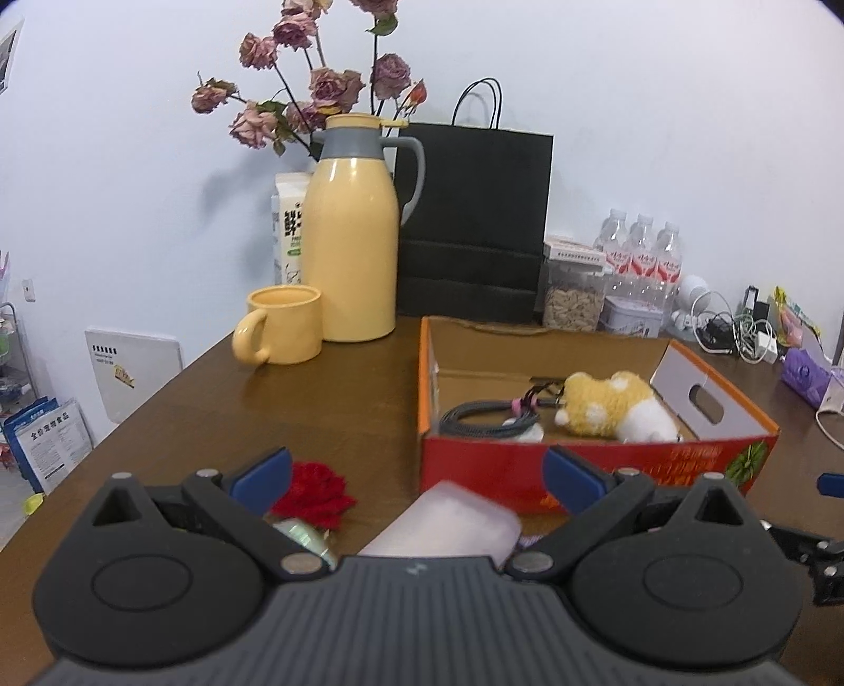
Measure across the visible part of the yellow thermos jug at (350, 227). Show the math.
True size ≈ 13.3 cm
Opposite edges: (301, 219), (398, 236)
Size in pixels = √((398 - 301)² + (236 - 219)²) = 98 px
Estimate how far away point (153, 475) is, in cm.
26.3
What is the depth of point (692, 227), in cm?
65.0
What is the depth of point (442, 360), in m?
0.456
